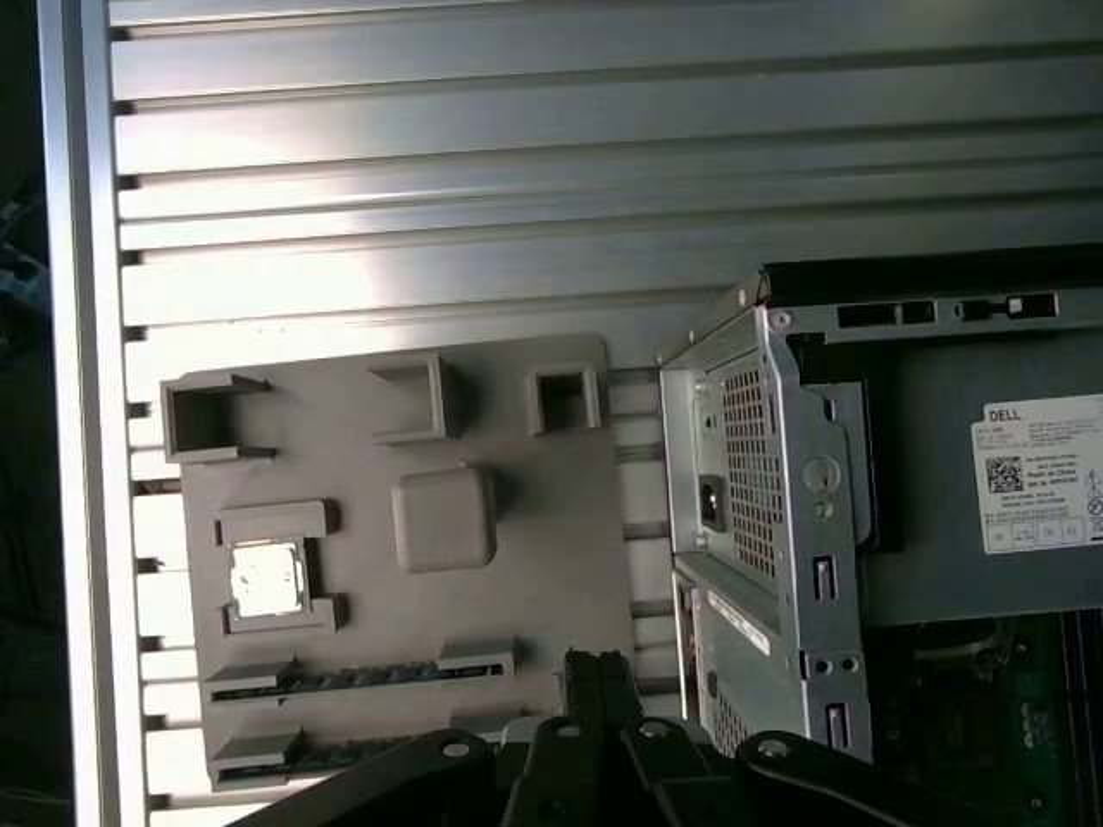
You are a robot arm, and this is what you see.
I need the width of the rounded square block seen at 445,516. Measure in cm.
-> 3.0cm
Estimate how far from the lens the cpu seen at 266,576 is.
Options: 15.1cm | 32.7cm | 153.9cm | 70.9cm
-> 32.7cm
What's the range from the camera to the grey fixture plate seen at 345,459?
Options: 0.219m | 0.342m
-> 0.342m
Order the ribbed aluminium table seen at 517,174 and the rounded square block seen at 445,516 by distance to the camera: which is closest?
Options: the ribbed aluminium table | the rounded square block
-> the rounded square block
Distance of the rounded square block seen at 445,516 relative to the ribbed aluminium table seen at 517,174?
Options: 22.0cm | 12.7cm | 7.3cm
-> 22.0cm
